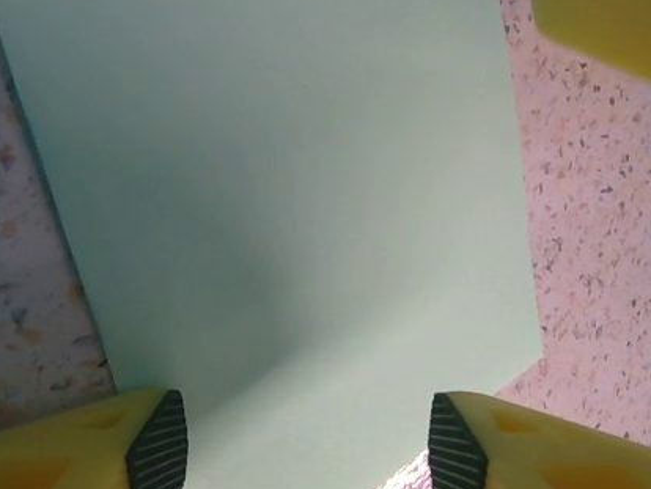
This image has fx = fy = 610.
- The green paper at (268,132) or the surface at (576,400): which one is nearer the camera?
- the green paper at (268,132)
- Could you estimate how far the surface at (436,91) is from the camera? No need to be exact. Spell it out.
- twelve centimetres
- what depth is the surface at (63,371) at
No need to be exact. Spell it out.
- nine centimetres
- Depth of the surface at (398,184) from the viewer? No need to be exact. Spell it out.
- twelve centimetres
